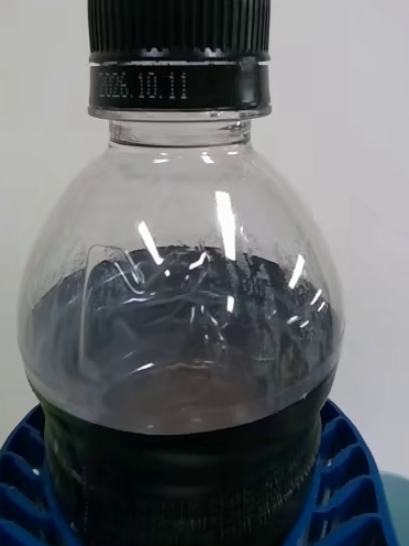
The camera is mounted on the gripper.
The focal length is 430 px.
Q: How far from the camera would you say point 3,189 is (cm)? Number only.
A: 29.9
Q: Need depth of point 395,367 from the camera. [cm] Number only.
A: 53.1
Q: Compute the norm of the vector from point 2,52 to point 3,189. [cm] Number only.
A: 9.2
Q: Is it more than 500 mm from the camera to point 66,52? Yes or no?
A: No
